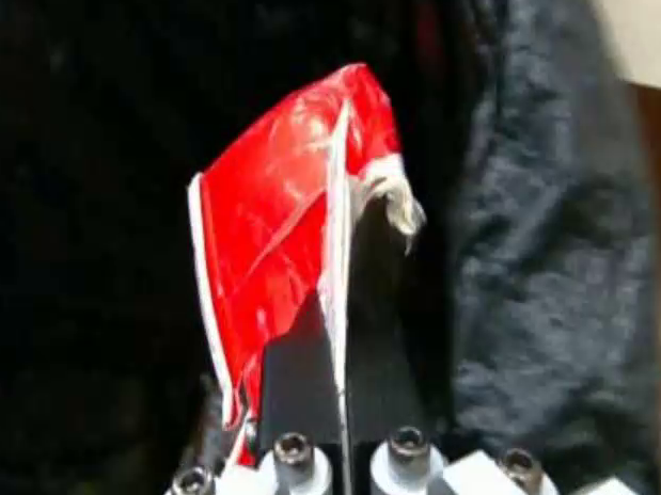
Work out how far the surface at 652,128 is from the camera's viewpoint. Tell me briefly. The distance between the lens and the surface at 652,128 is 0.722 m.
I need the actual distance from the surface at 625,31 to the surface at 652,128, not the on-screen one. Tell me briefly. distance from the surface at 625,31 to the surface at 652,128 is roughly 0.199 m
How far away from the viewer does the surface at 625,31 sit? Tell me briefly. The estimated depth of the surface at 625,31 from the camera is 0.570 m.
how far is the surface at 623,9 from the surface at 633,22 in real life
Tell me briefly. distance from the surface at 633,22 to the surface at 623,9 is roughly 0.017 m
